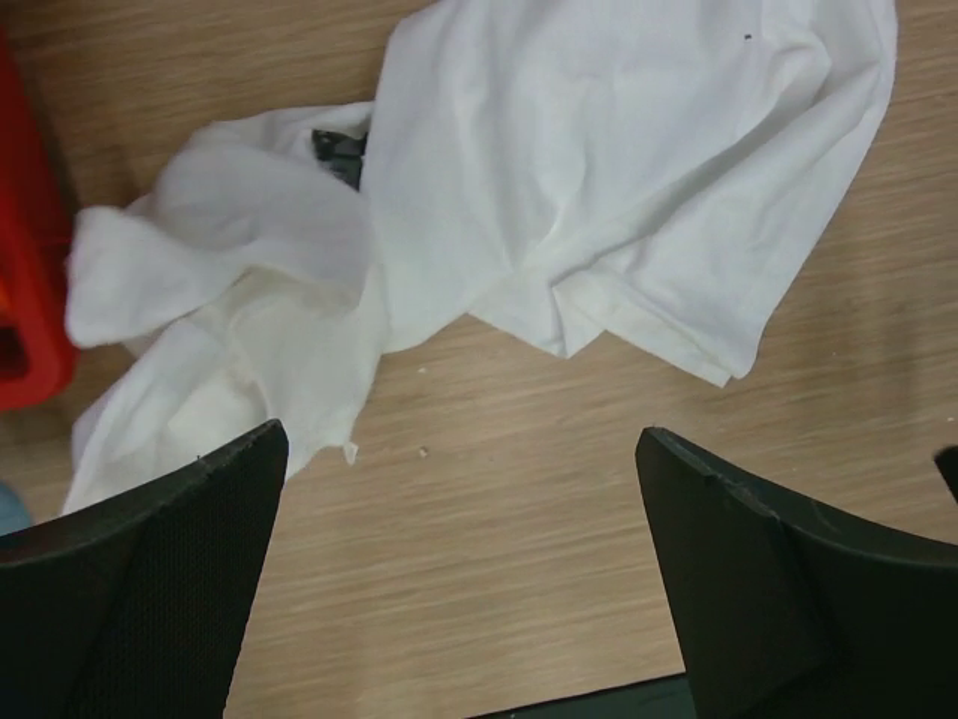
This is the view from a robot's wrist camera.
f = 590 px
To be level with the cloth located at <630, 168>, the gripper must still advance 0.222 meters.
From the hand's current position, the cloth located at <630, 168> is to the right.
